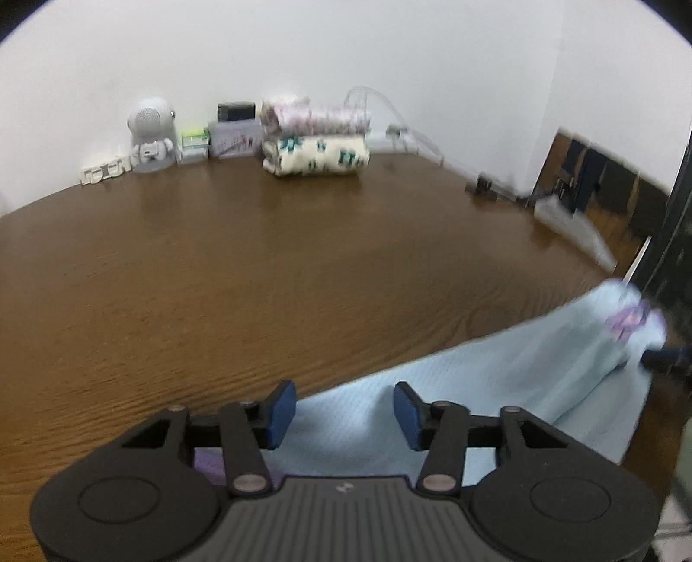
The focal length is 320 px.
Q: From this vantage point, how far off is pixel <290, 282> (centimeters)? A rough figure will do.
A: Depth: 25cm.
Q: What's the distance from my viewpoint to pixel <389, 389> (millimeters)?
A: Pixel <389, 389> sits about 177mm away.
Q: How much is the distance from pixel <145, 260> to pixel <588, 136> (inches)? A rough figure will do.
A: Roughly 52in.
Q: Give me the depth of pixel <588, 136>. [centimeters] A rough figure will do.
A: It's 79cm away.
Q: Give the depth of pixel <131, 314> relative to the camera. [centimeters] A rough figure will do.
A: Roughly 20cm from the viewpoint.
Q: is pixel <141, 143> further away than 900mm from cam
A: no
